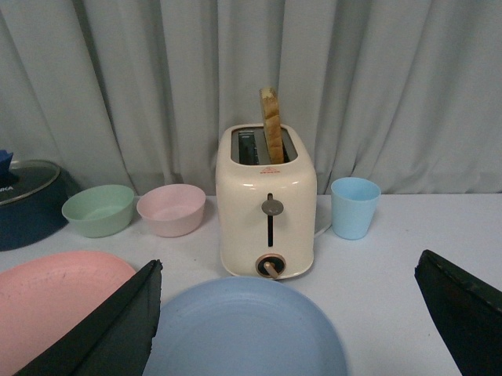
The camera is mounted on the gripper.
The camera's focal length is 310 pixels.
- Across and up/down, how far is the pink plate at <55, 301> from where the TCP is pointing in mm? Just the number. Count right and down as positive.
= -264, +256
- From the tips of the fingers, how far is it to the light blue plate at <244, 333> in mm? Just the number.
= 295
- How far must you still advance to be level with the pink plate at <55, 301> in mm? Just the number.
= 201
